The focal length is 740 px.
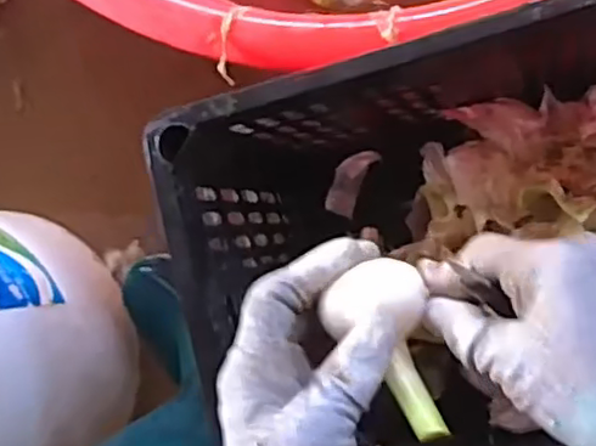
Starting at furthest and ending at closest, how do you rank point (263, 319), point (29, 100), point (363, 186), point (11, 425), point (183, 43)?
point (29, 100), point (363, 186), point (11, 425), point (183, 43), point (263, 319)

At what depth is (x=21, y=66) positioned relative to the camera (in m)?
0.773

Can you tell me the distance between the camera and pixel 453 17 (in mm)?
434

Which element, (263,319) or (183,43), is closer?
(263,319)

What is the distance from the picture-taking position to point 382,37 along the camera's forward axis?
0.447 meters

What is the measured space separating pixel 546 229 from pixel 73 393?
39.4 centimetres

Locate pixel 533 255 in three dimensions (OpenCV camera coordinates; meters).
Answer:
(0.095, 0.013, 0.288)

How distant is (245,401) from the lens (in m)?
0.310

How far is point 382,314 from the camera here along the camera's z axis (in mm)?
321

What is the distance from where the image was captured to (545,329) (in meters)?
0.279

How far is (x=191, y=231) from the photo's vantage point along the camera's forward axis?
462 millimetres

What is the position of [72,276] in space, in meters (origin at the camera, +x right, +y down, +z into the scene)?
(-0.186, 0.046, 0.679)

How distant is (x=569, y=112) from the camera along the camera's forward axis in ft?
1.790

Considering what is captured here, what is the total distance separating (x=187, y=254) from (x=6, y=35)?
42.4cm

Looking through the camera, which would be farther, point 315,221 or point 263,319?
point 315,221

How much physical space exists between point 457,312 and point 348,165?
29.7 cm

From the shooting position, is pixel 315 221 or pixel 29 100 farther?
pixel 29 100

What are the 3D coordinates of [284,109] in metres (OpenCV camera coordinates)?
(-0.007, -0.070, 0.476)

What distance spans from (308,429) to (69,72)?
1.891 ft

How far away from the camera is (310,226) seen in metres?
0.639

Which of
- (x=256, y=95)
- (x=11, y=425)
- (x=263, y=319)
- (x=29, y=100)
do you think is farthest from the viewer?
(x=29, y=100)

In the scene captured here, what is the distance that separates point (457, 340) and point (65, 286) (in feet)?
1.412

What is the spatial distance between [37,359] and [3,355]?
33mm
